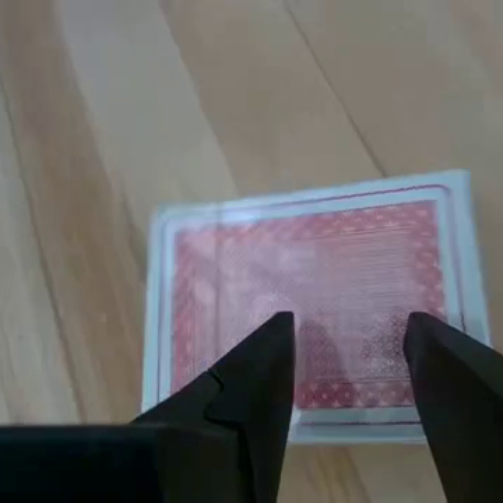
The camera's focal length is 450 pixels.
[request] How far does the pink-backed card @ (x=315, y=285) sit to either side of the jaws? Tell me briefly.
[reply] Looks like 11 millimeters to the left.
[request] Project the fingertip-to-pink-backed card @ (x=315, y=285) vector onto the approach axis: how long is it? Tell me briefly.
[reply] About 19 millimeters.
